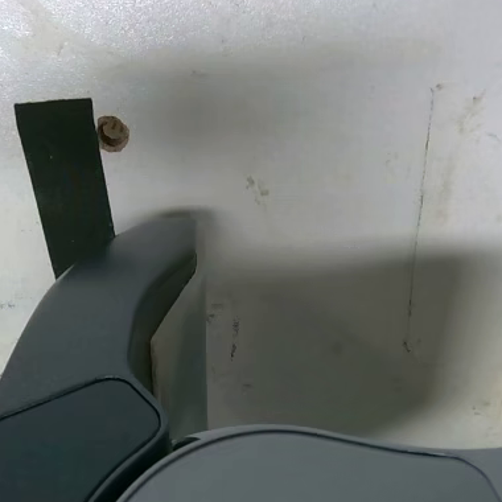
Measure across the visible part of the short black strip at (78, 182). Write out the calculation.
Physical size ≈ 2.0 cm
Endpoints: (33, 191), (105, 178)
Size in pixels = √((105 − 33)² + (191 − 178)²) = 73 px
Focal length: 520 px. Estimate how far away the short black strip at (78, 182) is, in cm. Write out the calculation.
Depth = focal length × physical size / size in pixels = 520 × 2.0 / 73 = 14.2 cm
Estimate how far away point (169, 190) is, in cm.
14.5
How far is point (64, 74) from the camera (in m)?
0.129
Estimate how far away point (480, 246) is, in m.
0.161
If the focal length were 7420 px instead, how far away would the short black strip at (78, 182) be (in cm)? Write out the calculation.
Depth = focal length × physical size / size in pixels = 7420 × 2.0 / 73 = 203.3 cm
